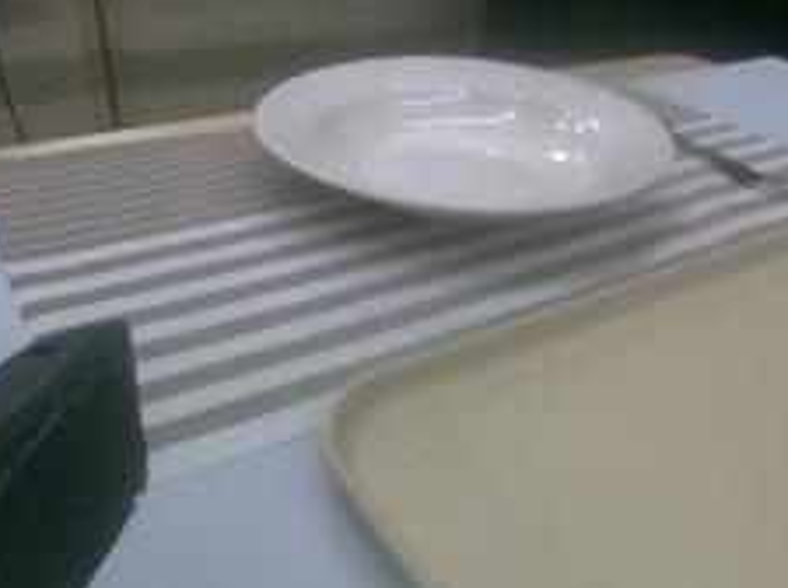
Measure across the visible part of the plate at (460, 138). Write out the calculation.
Real size ≈ 20.7 cm
Edges: (260, 138), (670, 138)
Size in pixels = 670 - 260 = 410 px
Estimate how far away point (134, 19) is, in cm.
140.2
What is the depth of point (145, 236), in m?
0.342
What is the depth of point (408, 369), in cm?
25.6
